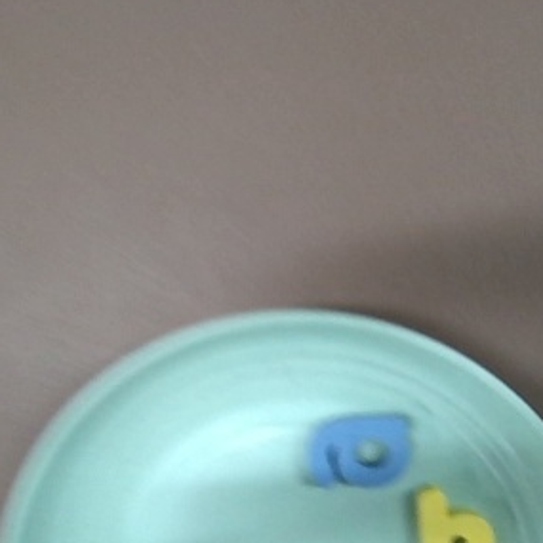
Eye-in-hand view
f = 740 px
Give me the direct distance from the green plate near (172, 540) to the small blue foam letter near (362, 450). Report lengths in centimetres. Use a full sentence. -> The distance of the green plate near (172, 540) from the small blue foam letter near (362, 450) is about 7.5 cm.
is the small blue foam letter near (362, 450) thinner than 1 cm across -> nope
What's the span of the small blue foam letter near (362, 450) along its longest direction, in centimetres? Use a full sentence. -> At full length, the small blue foam letter near (362, 450) measures close to 3.3 cm.
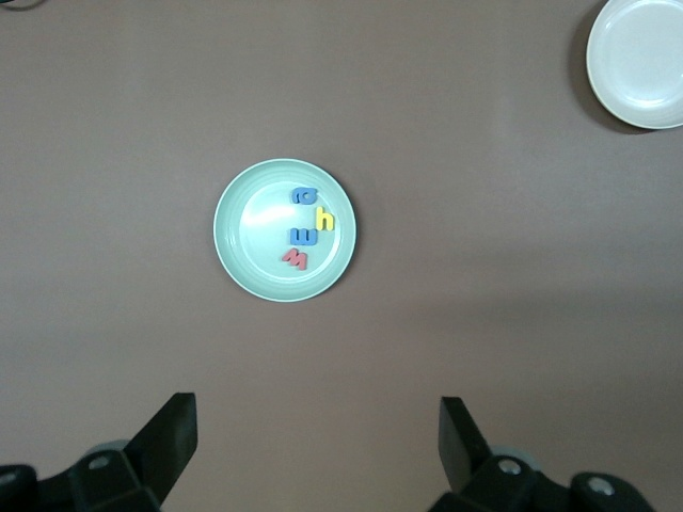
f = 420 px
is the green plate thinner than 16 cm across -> nope
